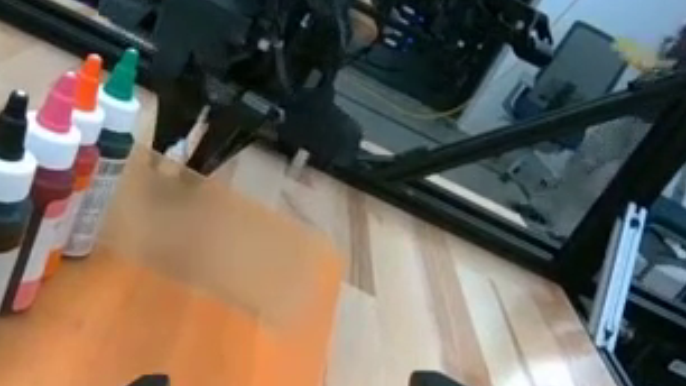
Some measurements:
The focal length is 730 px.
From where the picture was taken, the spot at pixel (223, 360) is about 39.4 cm away.
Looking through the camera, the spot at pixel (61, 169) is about 30.7 cm away.
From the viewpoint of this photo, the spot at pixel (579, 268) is 79.5 cm away.
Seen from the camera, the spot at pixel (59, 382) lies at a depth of 31.4 cm.
